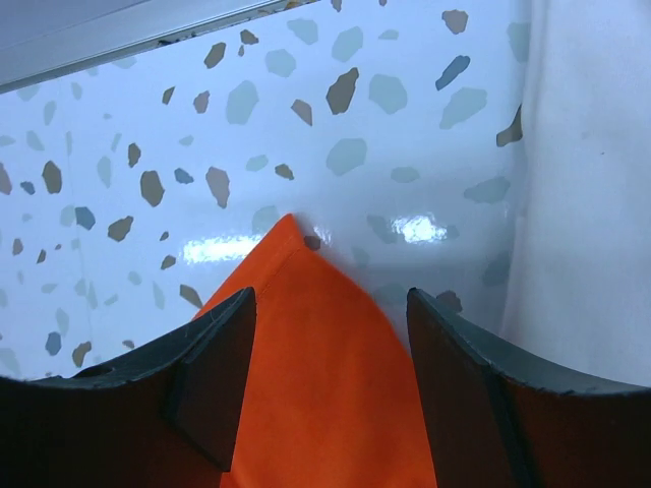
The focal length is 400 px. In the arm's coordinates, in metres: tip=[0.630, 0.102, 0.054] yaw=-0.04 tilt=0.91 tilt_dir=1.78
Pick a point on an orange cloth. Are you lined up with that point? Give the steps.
Orange cloth: at (331, 419)
Where the gripper would land if lowered straight down: (351, 290)
Error right in the picture: about -0.010 m
Error up in the picture: about -0.059 m
Picture right, in the arm's axes = (cos(yaw), sin(yaw)) = (cos(-0.04), sin(-0.04)) = (0.999, -0.040)
Picture up, in the arm's axes = (-sin(yaw), cos(yaw)) = (0.040, 0.999)
Move = error right * picture right + error up * picture up = -0.010 * (0.999, -0.040) + (-0.059) * (0.040, 0.999) = (-0.012, -0.059) m
New position = tip + move = (0.630, 0.102) + (-0.012, -0.059) = (0.618, 0.043) m
Length of the move = sqrt((-0.012)^2 + (-0.059)^2) = 0.060 m
Lined up (within 0.02 m)? 0.060 >= 0.02, so no
